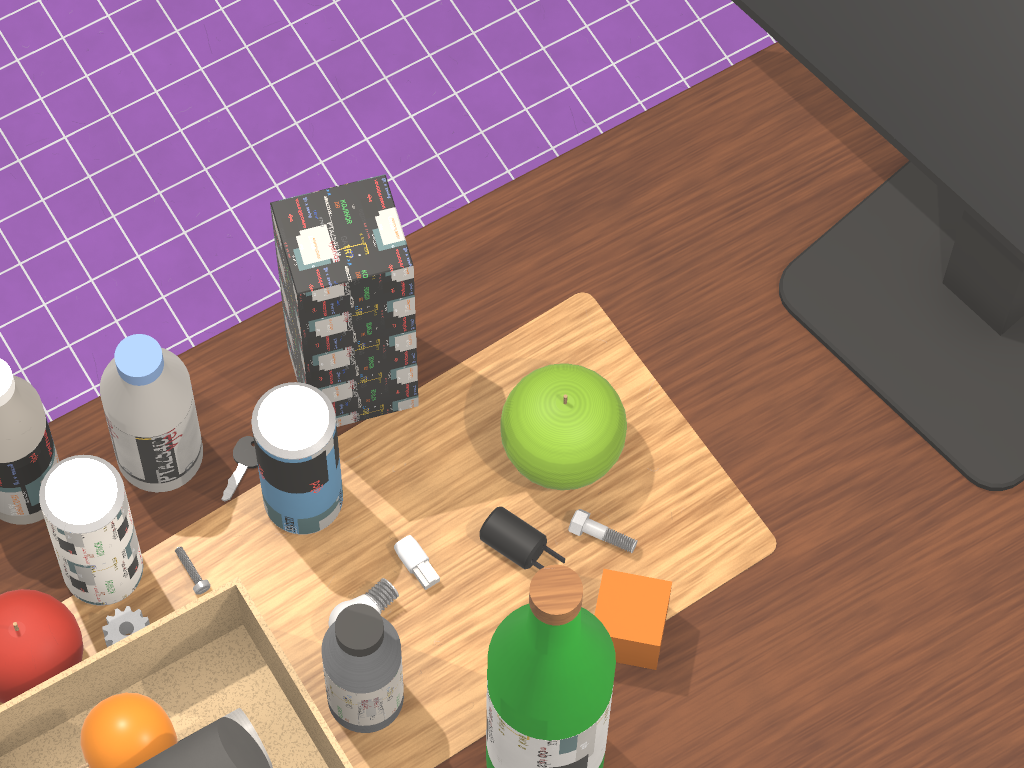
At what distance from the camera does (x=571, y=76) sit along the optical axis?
130.37 inches

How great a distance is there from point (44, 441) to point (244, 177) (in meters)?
1.243

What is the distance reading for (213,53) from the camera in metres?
3.318

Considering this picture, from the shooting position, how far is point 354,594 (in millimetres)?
2098

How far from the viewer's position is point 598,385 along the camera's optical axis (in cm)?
208.7

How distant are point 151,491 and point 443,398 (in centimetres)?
20.6

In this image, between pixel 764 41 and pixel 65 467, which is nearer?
pixel 65 467

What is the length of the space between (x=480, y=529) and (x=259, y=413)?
0.602 feet

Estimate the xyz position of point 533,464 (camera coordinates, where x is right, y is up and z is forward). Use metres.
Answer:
(0.014, -0.053, 2.080)

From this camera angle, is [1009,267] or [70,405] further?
[70,405]

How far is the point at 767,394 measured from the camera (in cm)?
216.4

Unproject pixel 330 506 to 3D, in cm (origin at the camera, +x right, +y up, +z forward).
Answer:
(-11.9, -8.0, 209.0)

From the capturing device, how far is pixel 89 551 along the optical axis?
6.569ft

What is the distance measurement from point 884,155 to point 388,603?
48.6 cm

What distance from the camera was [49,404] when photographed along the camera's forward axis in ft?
10.329

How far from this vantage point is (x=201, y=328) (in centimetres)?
318.5

